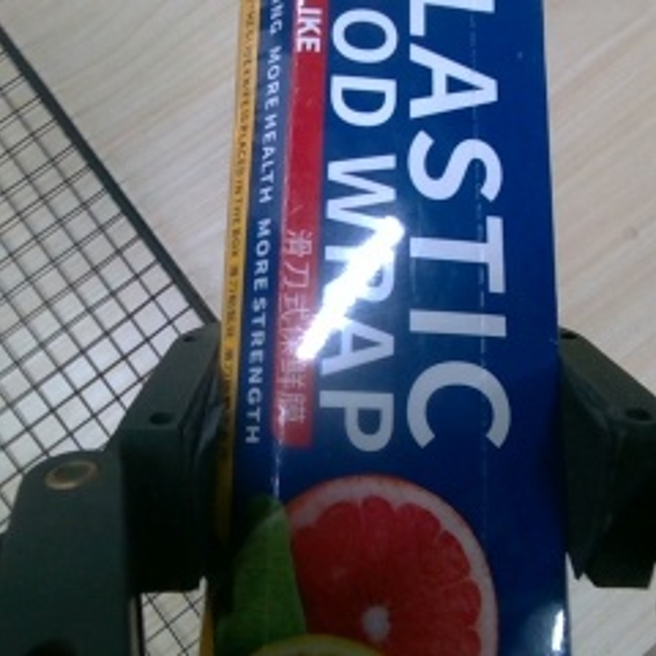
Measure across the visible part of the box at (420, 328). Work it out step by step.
True size ≈ 4.8 cm
Edges: (225, 328), (556, 328)
Apparent size = 556 - 225 = 331 px
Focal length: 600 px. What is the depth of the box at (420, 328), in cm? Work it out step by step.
Depth = focal length × true size / apparent size = 600 × 4.8 / 331 = 8.7 cm
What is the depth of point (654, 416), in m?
0.071
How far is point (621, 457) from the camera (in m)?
0.070
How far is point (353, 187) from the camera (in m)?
0.088
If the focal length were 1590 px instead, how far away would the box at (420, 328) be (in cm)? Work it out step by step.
Depth = focal length × true size / apparent size = 1590 × 4.8 / 331 = 23.1 cm
